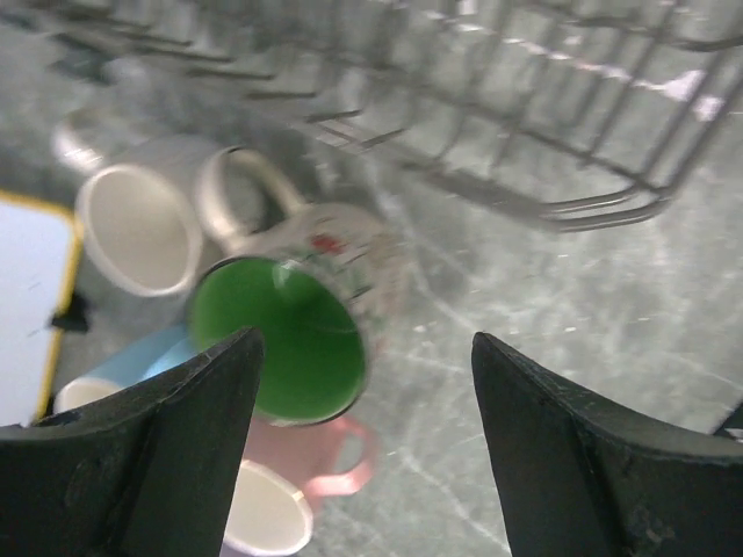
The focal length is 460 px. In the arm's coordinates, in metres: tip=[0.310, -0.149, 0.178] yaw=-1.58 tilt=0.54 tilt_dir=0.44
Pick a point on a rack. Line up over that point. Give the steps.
Rack: pixel (462, 92)
Going straight down, the gripper lands at: (440, 216)
Offset right in the image ≈ 0.009 m
Offset up in the image ≈ 0.076 m
Image right, in the arm's axes = (cos(yaw), sin(yaw)) = (cos(-1.58), sin(-1.58)) = (-0.009, -1.000)
Image up, in the arm's axes = (-sin(yaw), cos(yaw)) = (1.000, -0.009)
Move = offset right × image right + offset up × image up = 0.009 × (-0.009, -1.000) + 0.076 × (1.000, -0.009) = (0.076, -0.010) m
New position = tip + move = (0.310, -0.149) + (0.076, -0.010) = (0.386, -0.159) m
Distance to move = √(0.076² + (-0.010)²) = 0.077 m
Lined up before moving (within 0.02 m)? 0.077 ≥ 0.02, so no
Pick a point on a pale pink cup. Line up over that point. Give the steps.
Pale pink cup: pixel (285, 475)
Going straight down, the gripper lands at: (440, 216)
Offset right in the image ≈ -0.072 m
Offset up in the image ≈ -0.137 m
Image right, in the arm's axes = (cos(yaw), sin(yaw)) = (cos(-1.58), sin(-1.58)) = (-0.009, -1.000)
Image up, in the arm's axes = (-sin(yaw), cos(yaw)) = (1.000, -0.009)
Move = offset right × image right + offset up × image up = -0.072 × (-0.009, -1.000) + (-0.137) × (1.000, -0.009) = (-0.136, 0.073) m
New position = tip + move = (0.310, -0.149) + (-0.136, 0.073) = (0.174, -0.076) m
Distance to move = √((-0.136)² + 0.073²) = 0.154 m
Lined up before moving (within 0.02 m)? 0.154 ≥ 0.02, so no
